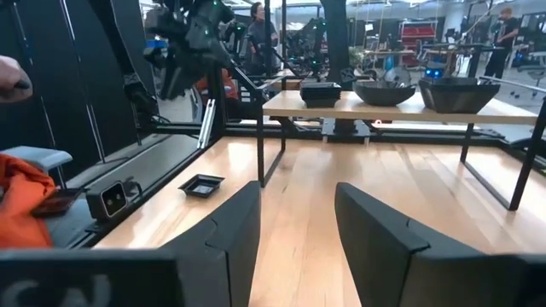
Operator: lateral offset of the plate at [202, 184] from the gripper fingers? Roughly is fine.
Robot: About 14 centimeters left, I think.
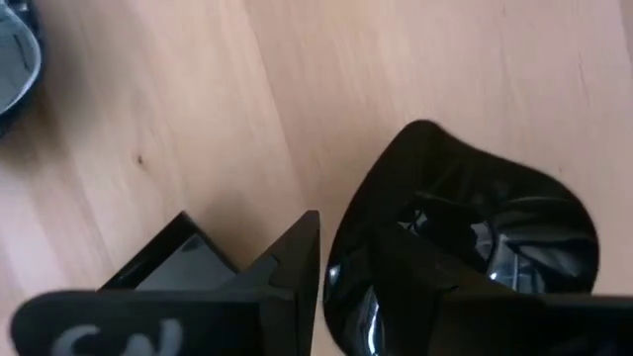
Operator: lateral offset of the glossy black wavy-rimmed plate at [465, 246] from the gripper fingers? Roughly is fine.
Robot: About 4 centimeters right, I think.
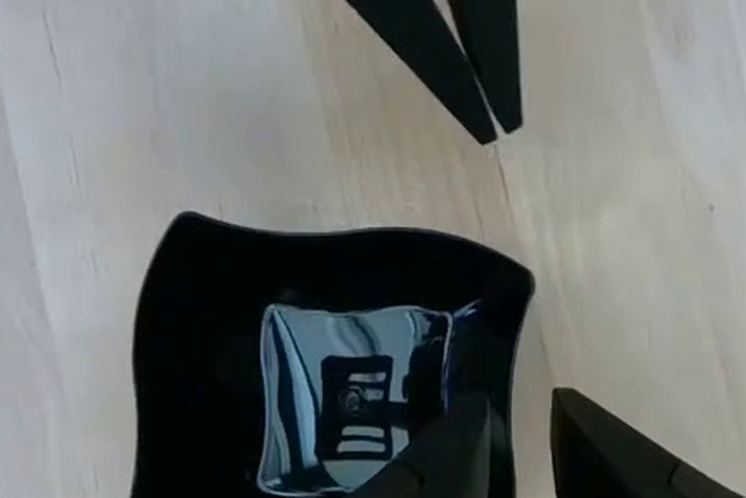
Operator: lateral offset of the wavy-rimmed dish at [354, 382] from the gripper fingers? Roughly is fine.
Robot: About 4 centimeters left, I think.
